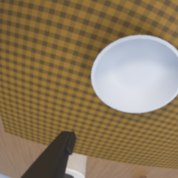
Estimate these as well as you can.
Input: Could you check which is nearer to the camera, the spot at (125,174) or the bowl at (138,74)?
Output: the bowl at (138,74)
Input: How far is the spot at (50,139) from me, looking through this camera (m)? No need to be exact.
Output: 0.27 meters
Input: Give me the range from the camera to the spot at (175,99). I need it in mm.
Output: 179 millimeters
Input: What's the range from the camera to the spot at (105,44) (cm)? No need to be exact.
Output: 15 centimeters
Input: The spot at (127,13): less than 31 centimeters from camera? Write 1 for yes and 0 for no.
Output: 1
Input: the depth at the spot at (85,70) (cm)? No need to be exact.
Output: 17 centimeters
